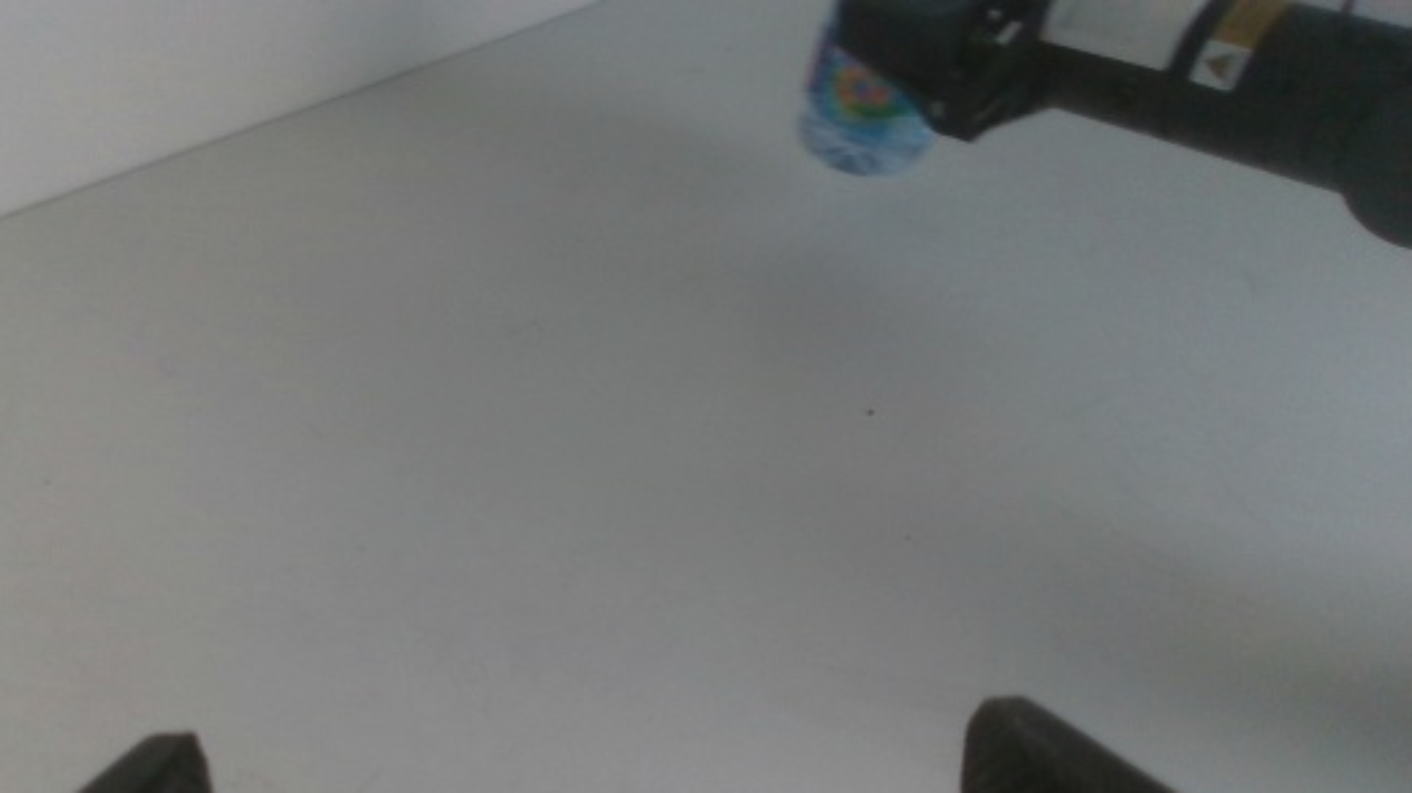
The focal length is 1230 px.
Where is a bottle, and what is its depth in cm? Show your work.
Position in the image: (867, 134)
Edge pixels: (810, 75), (902, 167)
Span in the image = sqrt((902 - 810)^2 + (167 - 75)^2) = 130 px
Actual span: about 5.4 cm
Depth = focal length * actual span / span in the image = 1230 * 5.4 / 130 = 51.1 cm
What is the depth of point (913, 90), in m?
0.47
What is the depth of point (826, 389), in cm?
54.5
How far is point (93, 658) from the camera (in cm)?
44.5
